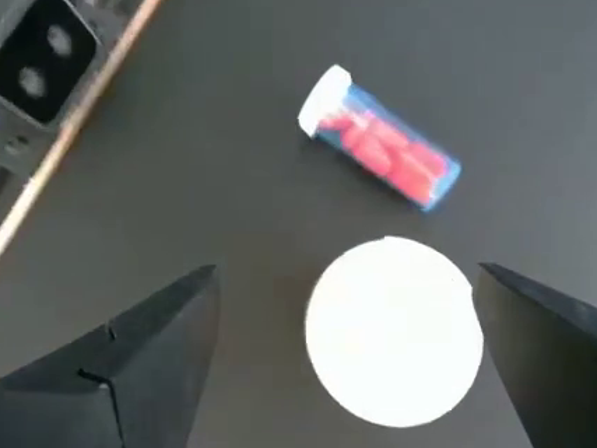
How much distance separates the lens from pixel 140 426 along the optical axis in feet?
0.226

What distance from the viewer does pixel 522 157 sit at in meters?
0.195

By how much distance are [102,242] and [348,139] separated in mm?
108

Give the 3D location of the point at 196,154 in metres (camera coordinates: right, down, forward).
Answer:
(-0.043, -0.030, 0.193)

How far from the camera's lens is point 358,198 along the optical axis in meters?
0.190

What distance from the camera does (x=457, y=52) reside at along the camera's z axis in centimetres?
20.3

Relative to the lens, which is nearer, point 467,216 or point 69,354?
point 69,354

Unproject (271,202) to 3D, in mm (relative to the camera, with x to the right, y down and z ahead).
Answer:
(-11, -9, 189)

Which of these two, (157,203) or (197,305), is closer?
(197,305)

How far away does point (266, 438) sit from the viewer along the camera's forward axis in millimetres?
174

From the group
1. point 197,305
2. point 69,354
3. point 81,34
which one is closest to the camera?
point 69,354

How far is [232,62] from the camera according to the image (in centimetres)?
20.1

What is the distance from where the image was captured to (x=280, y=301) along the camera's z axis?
183mm

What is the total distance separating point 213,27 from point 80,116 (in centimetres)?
7.0

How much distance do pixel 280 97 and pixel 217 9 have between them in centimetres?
5.3

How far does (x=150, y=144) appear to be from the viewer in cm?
19.4

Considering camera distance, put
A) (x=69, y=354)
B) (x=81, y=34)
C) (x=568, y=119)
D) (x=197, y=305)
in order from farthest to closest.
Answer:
1. (x=568, y=119)
2. (x=81, y=34)
3. (x=197, y=305)
4. (x=69, y=354)

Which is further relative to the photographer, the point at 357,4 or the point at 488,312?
the point at 357,4

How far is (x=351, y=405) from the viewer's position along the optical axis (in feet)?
0.379

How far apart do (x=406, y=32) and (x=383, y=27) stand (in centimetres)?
1.1

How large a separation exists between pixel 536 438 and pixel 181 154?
6.31 inches

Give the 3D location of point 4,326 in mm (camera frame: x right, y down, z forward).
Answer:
(-114, 40, 180)

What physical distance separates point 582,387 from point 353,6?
0.619ft
